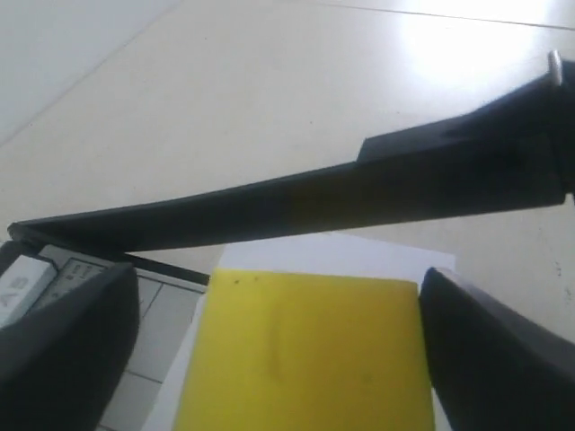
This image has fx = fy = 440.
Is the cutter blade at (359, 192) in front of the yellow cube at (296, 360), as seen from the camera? No.
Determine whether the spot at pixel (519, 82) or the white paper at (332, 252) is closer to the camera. Going with the white paper at (332, 252).
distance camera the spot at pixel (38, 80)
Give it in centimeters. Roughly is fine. It's 39 centimetres away.
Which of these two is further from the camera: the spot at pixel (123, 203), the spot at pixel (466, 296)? The spot at pixel (123, 203), I'd say.
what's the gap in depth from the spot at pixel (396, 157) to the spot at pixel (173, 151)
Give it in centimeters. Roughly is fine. The gap is 21 centimetres.
